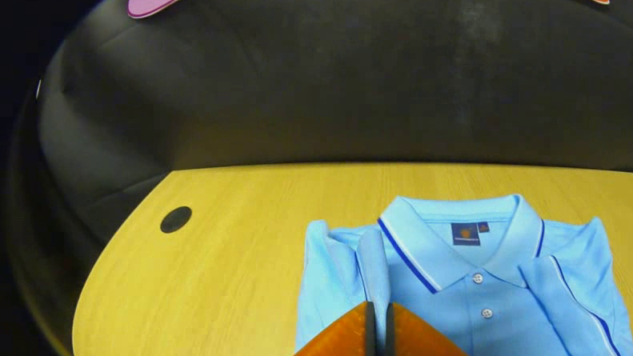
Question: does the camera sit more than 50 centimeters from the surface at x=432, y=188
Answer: nope

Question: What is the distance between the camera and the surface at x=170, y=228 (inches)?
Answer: 12 inches

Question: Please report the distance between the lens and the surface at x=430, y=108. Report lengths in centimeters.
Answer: 26 centimeters

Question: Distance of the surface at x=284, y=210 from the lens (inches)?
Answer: 11 inches

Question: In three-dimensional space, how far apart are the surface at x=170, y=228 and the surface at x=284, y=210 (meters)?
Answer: 0.17 meters

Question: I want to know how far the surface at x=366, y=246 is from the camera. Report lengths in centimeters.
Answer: 17 centimeters

